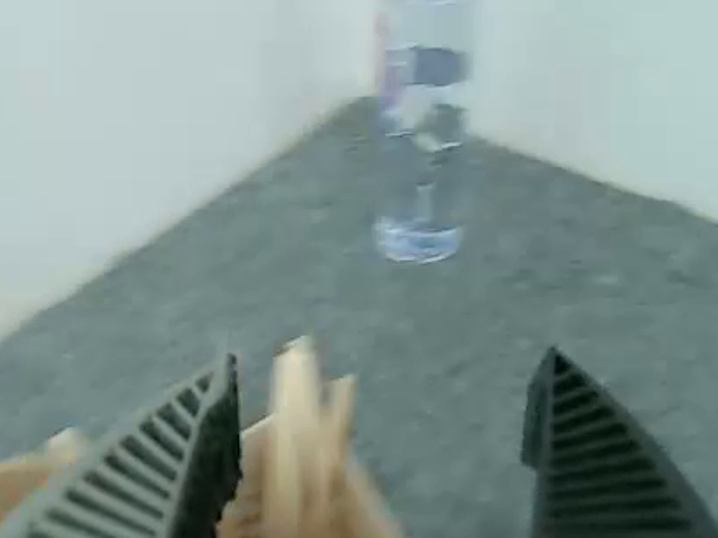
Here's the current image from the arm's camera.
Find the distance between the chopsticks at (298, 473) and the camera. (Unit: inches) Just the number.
10.8

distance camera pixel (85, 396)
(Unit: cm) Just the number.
49.5

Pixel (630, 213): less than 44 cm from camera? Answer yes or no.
No.

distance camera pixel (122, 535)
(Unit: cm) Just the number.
8.8

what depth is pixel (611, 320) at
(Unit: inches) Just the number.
21.5

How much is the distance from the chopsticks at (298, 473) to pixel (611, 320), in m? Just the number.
0.333

